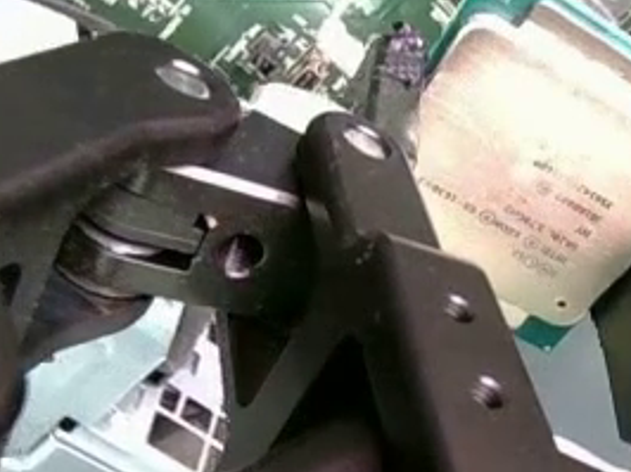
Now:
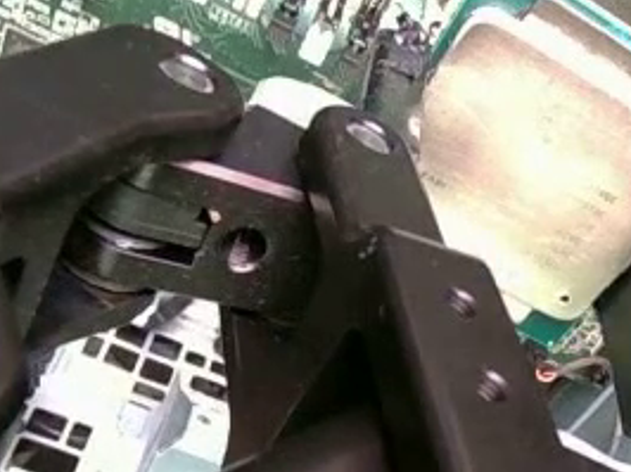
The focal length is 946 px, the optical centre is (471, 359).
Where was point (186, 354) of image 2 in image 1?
hidden
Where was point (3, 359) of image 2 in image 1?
on the gripper
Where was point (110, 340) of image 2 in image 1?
out of view
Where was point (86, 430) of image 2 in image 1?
out of view
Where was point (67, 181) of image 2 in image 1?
on the gripper
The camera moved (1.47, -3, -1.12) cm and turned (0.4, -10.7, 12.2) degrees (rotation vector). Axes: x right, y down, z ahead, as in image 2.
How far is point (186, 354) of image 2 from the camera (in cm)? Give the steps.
Same point in image 1: hidden, so can't triangulate
Depth by eye ≈ 35.3 cm
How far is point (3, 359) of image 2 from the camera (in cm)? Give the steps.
Same point in image 1: it moves with the camera, so can't triangulate
Depth by eye ≈ 6.5 cm
